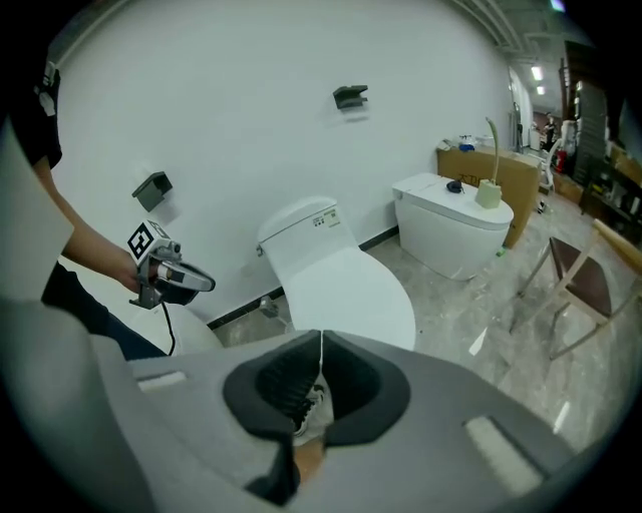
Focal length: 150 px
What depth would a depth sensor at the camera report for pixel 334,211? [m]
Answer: 0.624 m
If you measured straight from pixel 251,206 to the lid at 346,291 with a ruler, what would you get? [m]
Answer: 0.676 m
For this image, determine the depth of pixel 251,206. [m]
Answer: 0.775 m
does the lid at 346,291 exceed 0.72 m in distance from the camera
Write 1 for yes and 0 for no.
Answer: 0
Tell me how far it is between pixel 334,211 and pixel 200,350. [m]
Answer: 1.026 m
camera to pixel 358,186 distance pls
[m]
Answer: 0.935 m
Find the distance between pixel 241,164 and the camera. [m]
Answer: 0.648 m
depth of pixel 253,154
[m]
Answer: 0.644 m
